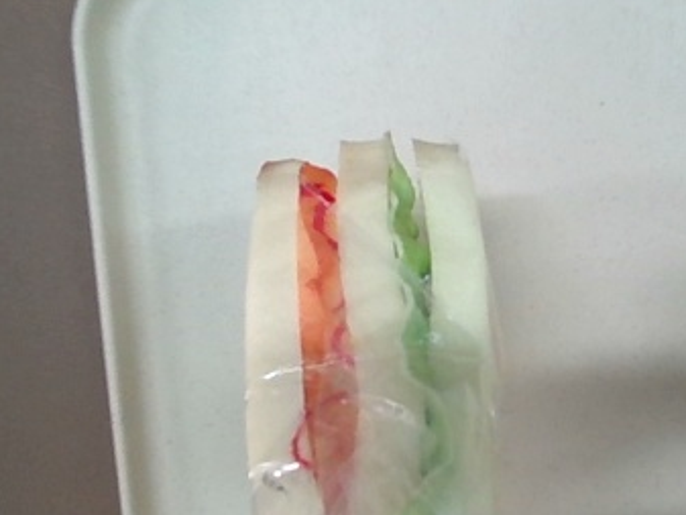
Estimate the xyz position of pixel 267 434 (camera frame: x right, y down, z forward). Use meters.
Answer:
(-0.011, 0.027, 0.120)

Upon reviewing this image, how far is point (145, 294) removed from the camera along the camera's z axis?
0.25m

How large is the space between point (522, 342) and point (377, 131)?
0.253ft

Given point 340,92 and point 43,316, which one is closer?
point 340,92

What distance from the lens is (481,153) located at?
0.23 metres

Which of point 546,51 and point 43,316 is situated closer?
point 546,51

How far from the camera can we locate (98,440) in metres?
0.26

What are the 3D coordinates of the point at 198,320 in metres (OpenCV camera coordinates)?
(-0.044, 0.020, 0.251)

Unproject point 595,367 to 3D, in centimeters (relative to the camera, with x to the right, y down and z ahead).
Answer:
(7.6, 3.3, 23.0)

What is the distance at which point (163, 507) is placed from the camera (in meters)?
0.25

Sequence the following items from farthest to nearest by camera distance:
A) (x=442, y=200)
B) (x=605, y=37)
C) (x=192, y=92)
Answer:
(x=192, y=92) > (x=605, y=37) > (x=442, y=200)

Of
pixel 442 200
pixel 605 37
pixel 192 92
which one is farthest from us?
pixel 192 92

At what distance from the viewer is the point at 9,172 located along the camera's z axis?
26.5 centimetres

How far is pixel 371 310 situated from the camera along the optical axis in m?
0.12

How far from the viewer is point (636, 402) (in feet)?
0.75

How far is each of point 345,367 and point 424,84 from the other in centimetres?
13.8

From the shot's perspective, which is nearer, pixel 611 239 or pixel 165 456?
pixel 611 239

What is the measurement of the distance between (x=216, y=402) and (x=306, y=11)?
12.2 centimetres

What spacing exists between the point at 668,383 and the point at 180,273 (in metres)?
0.15

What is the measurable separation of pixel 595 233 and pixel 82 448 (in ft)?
0.58

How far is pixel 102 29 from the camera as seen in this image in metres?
0.25

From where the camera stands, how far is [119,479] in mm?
250

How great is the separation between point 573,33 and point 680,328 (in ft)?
0.31
